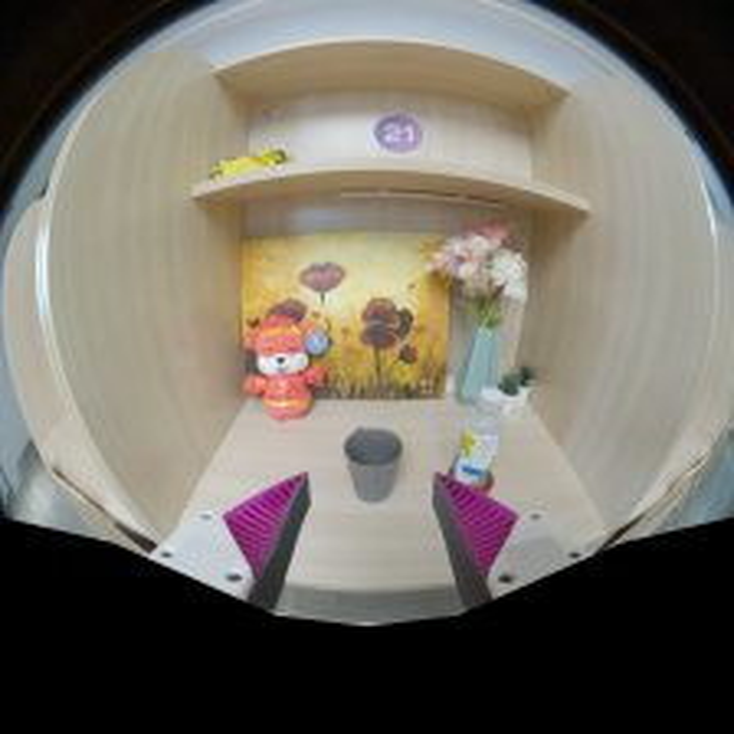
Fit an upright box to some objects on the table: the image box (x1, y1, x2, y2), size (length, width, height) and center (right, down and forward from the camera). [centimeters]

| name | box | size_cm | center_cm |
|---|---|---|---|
| gray cup | [344, 429, 403, 501] | [8.8, 8.8, 10.8] | [0.5, 16.3, 43.6] |

